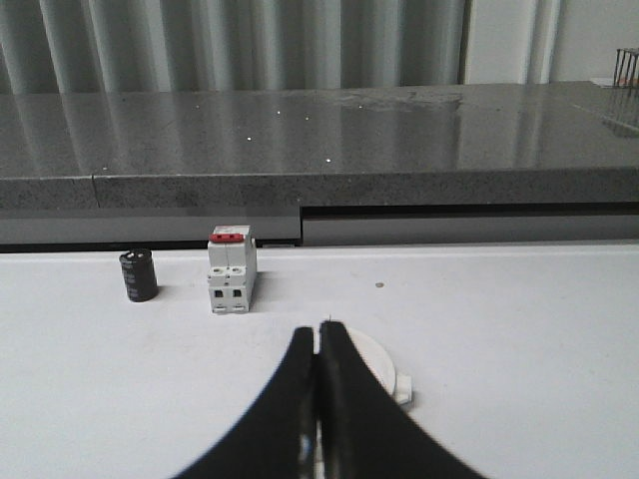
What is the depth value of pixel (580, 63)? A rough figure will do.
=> About 41 inches.
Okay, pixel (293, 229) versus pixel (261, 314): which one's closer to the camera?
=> Pixel (261, 314).
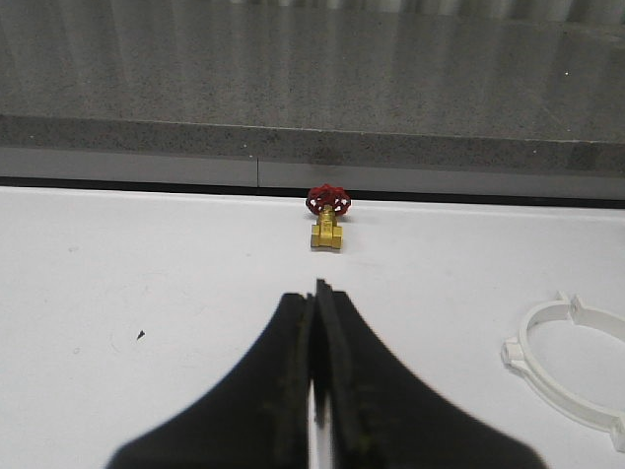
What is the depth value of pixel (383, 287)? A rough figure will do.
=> About 19 inches.
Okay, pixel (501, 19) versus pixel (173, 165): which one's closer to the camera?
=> Pixel (173, 165).
